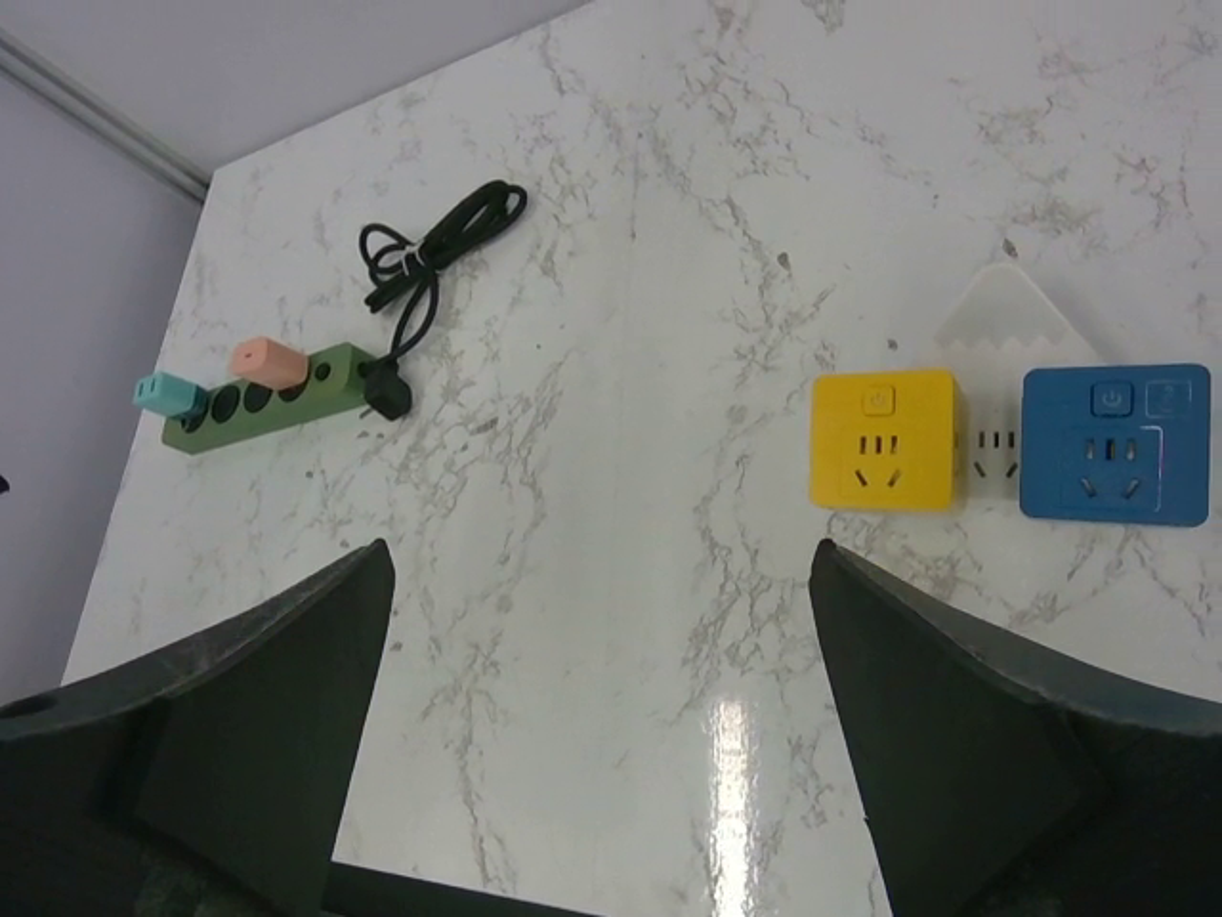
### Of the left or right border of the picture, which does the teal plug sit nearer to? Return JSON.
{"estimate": "left"}

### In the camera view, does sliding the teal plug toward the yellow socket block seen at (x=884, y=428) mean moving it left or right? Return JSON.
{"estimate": "right"}

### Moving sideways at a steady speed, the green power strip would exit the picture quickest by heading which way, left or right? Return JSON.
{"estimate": "left"}

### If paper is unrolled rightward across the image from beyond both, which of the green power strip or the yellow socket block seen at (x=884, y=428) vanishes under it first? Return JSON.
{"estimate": "the green power strip"}

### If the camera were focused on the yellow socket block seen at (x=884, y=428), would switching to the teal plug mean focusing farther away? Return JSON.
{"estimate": "yes"}

